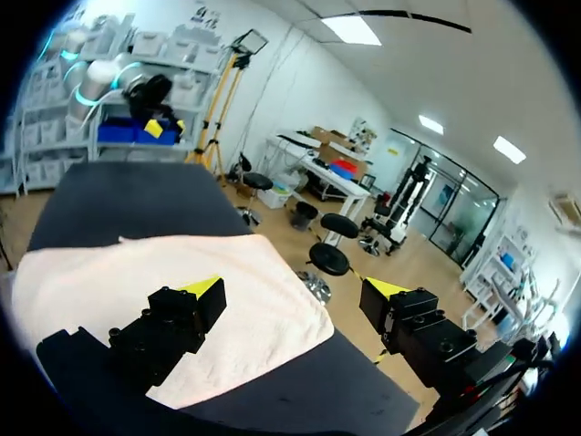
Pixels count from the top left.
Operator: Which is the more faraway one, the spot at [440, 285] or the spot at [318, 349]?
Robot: The spot at [440, 285].
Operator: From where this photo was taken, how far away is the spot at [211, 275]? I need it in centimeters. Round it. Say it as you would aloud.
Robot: Thirty-six centimetres.
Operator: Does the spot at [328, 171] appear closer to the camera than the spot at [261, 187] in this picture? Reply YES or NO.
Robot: NO.
